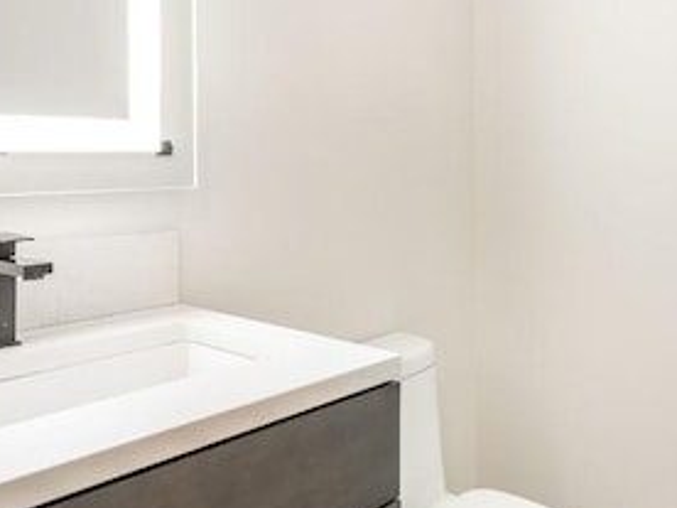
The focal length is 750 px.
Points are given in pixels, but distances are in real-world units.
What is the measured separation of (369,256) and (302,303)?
0.71 ft

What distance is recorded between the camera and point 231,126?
1.59 meters

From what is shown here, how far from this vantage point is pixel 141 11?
148 centimetres

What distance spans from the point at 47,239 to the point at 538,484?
1405mm

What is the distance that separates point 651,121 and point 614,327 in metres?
0.53

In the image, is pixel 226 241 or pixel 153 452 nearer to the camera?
pixel 153 452

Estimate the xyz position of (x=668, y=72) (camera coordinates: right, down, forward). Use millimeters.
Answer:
(783, -429, 1649)

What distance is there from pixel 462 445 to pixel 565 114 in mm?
975

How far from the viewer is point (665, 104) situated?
65.4 inches

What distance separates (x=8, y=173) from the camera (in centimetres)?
134

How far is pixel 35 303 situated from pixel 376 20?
3.19 ft

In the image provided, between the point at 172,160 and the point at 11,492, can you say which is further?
the point at 172,160

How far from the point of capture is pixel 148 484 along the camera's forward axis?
90 cm

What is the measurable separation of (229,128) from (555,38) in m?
0.89

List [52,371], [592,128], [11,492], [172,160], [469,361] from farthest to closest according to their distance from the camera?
[469,361]
[592,128]
[172,160]
[52,371]
[11,492]

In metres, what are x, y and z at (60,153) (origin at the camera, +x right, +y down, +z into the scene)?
(-0.46, -0.18, 1.40)

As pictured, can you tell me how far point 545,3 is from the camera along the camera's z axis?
1884mm

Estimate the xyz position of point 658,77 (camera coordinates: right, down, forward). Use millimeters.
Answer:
(767, -421, 1669)

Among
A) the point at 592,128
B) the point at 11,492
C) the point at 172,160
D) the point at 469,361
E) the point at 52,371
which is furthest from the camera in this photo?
the point at 469,361

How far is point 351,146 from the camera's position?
180 centimetres

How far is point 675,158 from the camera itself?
166 cm

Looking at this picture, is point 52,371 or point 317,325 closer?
point 52,371

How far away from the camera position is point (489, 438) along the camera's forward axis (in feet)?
7.19
